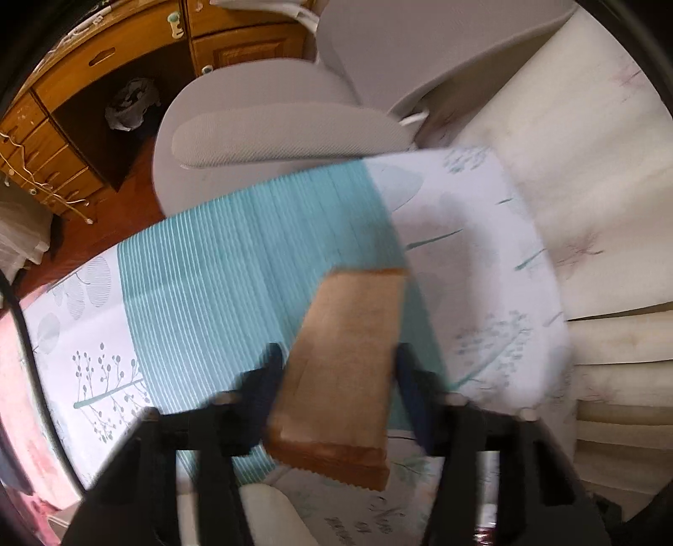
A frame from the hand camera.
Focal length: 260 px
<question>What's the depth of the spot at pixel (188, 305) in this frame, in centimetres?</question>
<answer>16 centimetres</answer>
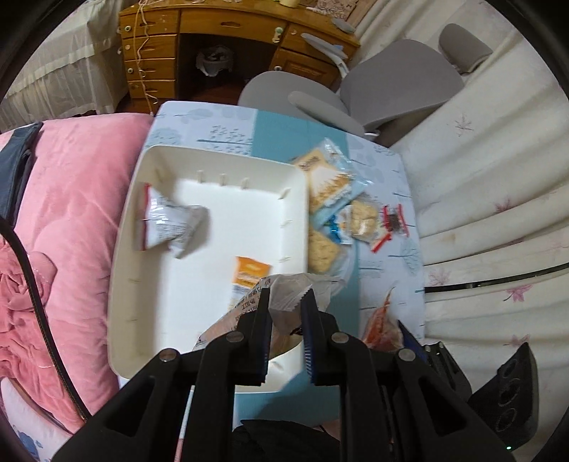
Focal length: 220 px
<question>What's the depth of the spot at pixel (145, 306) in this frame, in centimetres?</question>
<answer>28 centimetres</answer>
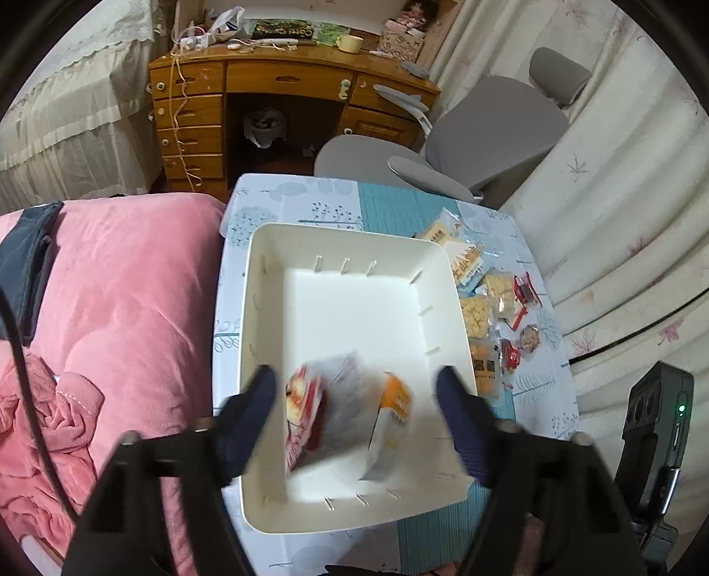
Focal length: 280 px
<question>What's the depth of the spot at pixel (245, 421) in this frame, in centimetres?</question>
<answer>8 centimetres</answer>
